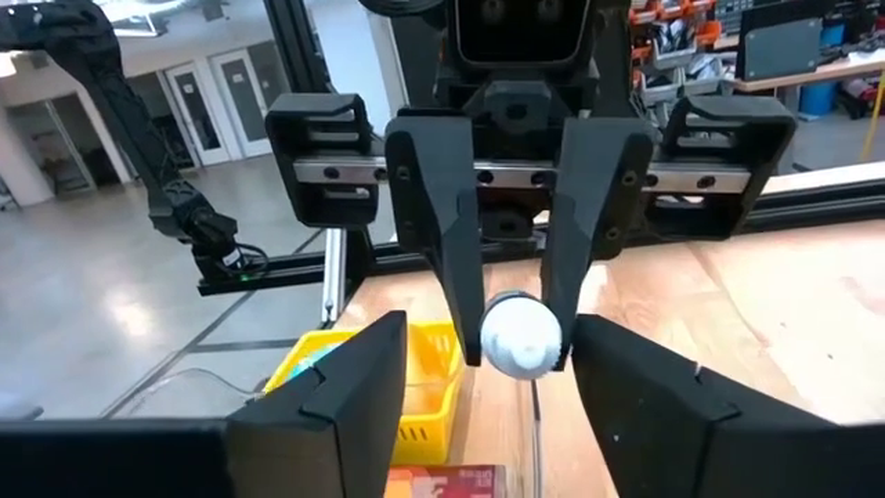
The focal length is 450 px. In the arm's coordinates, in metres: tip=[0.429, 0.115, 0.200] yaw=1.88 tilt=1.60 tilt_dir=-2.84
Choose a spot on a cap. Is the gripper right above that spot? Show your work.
Cap: at (519, 334)
Where the gripper would land: (488, 327)
Gap right in the picture ~ 0.006 m
Gap up in the picture ~ -0.017 m
Picture right, in the arm's axes = (cos(yaw), sin(yaw)) = (cos(1.88), sin(1.88)) = (-0.304, 0.953)
Picture up, in the arm's axes = (-sin(yaw), cos(yaw)) = (-0.953, -0.304)
Move = gap right * picture right + gap up * picture up = 0.006 * (-0.304, 0.953) + (-0.017) * (-0.953, -0.304) = (0.014, 0.011) m
Target = tip + move = (0.429, 0.115) + (0.014, 0.011) = (0.443, 0.126) m
Length of the move = sqrt(0.014**2 + 0.011**2) = 0.018 m
Lined up (within 0.02 m)? 0.018 < 0.02, so yes
